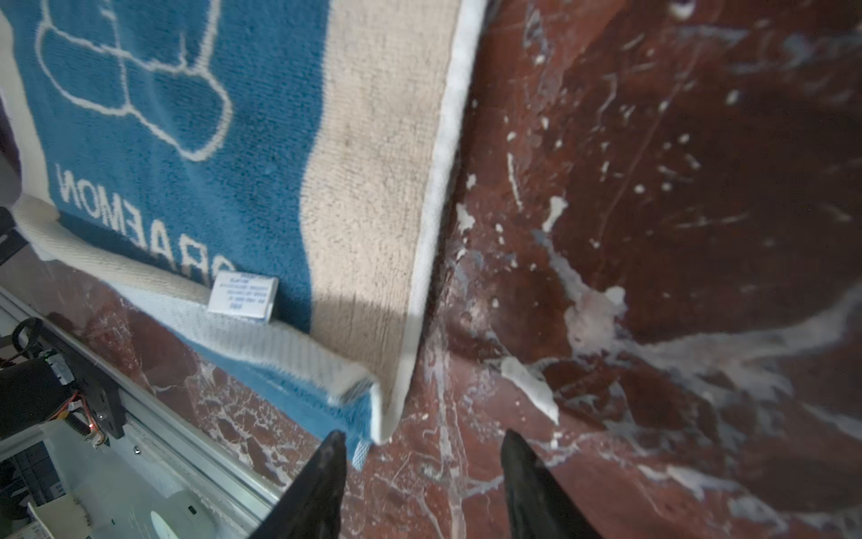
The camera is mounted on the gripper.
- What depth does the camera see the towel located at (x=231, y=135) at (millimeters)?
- about 119 millimeters
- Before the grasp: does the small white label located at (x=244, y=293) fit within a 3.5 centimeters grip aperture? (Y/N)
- Y
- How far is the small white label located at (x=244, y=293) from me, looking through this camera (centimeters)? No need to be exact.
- about 13 centimeters
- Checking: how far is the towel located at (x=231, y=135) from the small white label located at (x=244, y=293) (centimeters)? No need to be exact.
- about 6 centimeters
